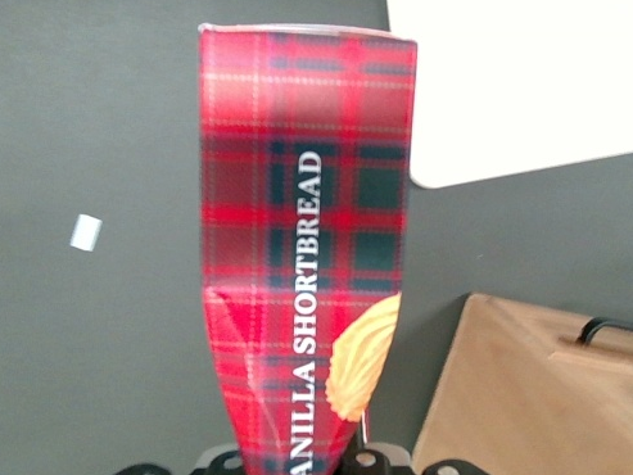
**Question:** Work out whether the box at x=302, y=275 or the tray at x=546, y=45 is the more distant one.
**Answer:** tray

**Question:** Along the viewing direction, how far away is the surface at x=249, y=277? Use millimeters.
**Answer:** 93

**Question:** Give me the depth of the small white scrap at x=86, y=234. Use millimeters.
**Answer:** 545

**Question:** what's the gap in depth from the surface at x=450, y=465 to the surface at x=91, y=12
Use millimeters.
**Answer:** 383

**Question:** So how far is the small white scrap at x=86, y=234 from the box at x=302, y=275? Use millimeters.
**Answer:** 514

